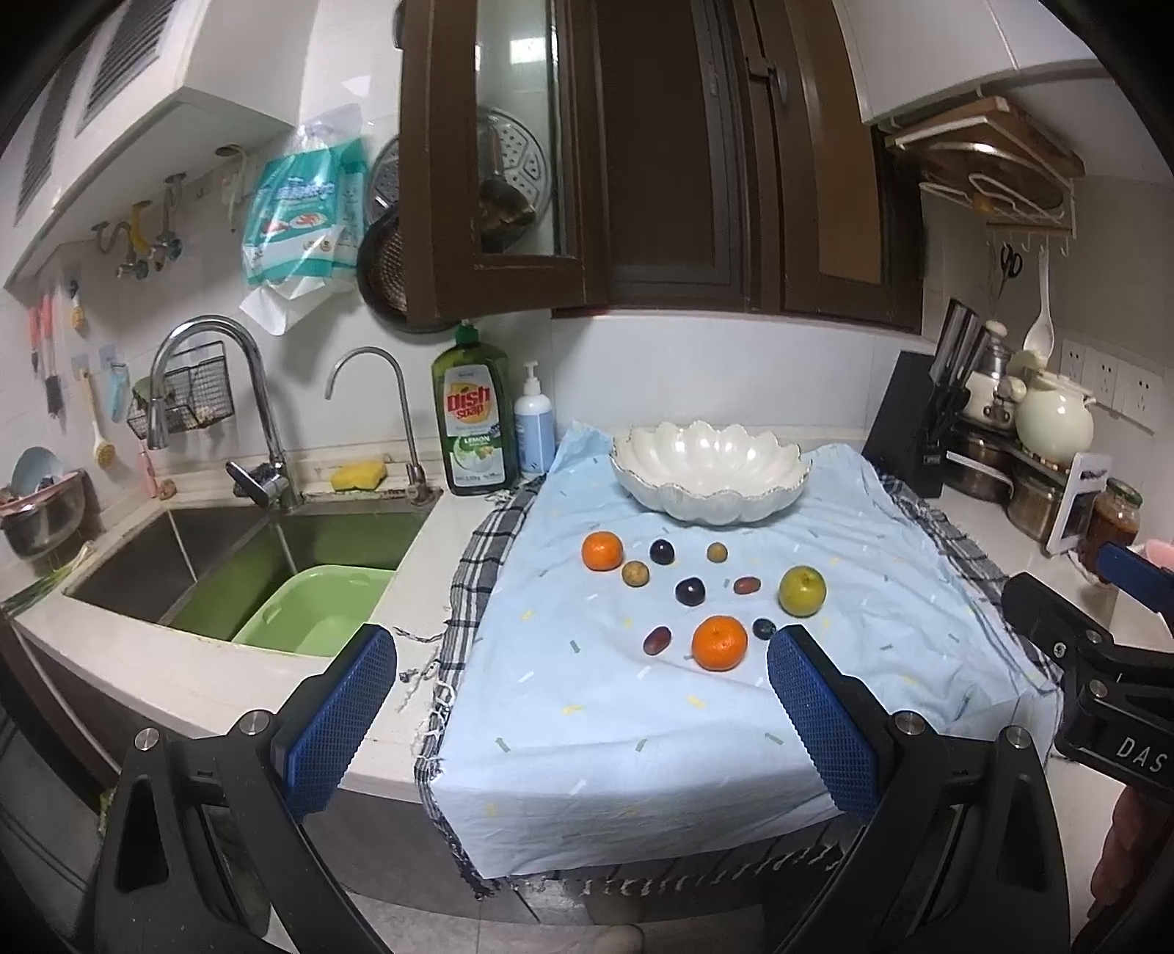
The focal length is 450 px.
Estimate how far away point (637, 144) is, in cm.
65.6
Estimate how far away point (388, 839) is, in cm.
28.8
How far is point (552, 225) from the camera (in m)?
0.589
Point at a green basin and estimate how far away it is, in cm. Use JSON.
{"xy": [315, 610], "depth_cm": 68.9}
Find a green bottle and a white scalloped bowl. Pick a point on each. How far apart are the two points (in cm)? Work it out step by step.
Green bottle: pixel (475, 412), depth ≈ 61.9 cm
White scalloped bowl: pixel (698, 472), depth ≈ 69.4 cm
Difference across the image ≈ 34.5 cm
Depth difference = 69.4 - 61.9 = 7.5 cm
Straight-line distance = sqrt(difference across the image^2 + depth difference^2) = sqrt(34.5^2 + 7.5^2) = 35.3 cm
